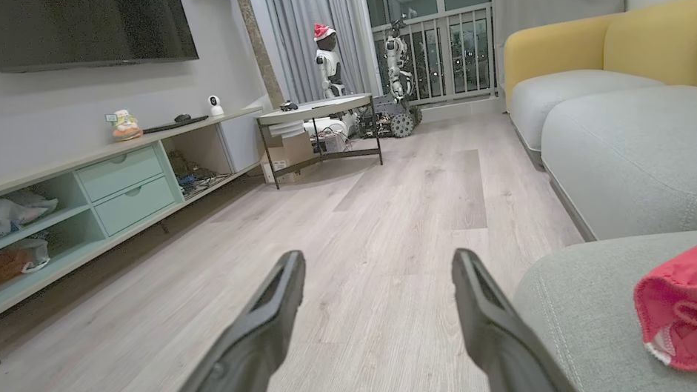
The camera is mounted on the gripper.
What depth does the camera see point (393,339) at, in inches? roughly 34.7 in
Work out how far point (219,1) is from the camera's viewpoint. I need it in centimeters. roughly 282.6 cm
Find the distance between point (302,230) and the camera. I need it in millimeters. roughly 1661 mm
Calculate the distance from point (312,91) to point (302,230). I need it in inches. roughly 92.2 in
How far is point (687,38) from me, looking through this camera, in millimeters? roughly 1315 mm
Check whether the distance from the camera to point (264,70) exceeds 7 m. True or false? false
